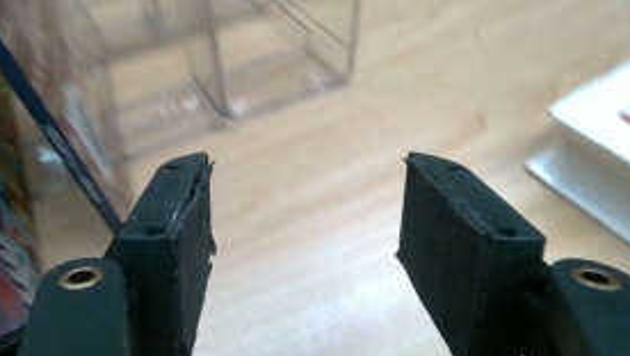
### Estimate how far from the lens the spot at (81, 165) is. In cm, please.
I'd say 16.9 cm.

### Which has the larger distance to the camera, the spot at (596, 213) or the spot at (160, 354)?
The spot at (596, 213) sits farther back.

### Which is farther away in this picture, the spot at (412, 195) or the spot at (245, 318)?
That's the spot at (245, 318).

### What distance is the spot at (523, 21) from the camera at? In cm, please.
The depth is 34.0 cm.

### what is distance of the spot at (279, 297) to the camera
In cm, please.
19.7 cm.

